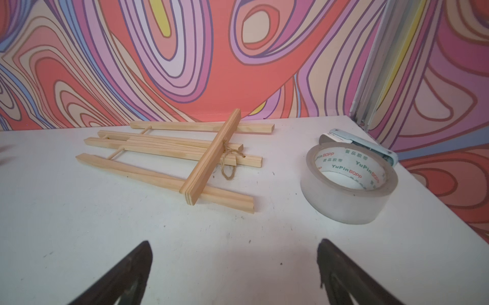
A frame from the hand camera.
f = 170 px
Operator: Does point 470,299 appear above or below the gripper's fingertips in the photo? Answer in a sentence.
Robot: Point 470,299 appears below the gripper's fingertips in the photo.
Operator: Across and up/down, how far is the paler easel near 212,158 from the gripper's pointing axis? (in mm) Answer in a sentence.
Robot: The alignment correction needed for the paler easel near 212,158 in the end effector's frame is 38 mm to the left and 32 mm down.
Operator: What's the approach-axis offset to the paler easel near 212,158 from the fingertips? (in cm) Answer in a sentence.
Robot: Measured along the approach axis, the fingertips are short of the paler easel near 212,158 by 15.9 cm.
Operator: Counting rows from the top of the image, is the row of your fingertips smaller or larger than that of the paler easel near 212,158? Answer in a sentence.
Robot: The row number is larger for the fingertips.
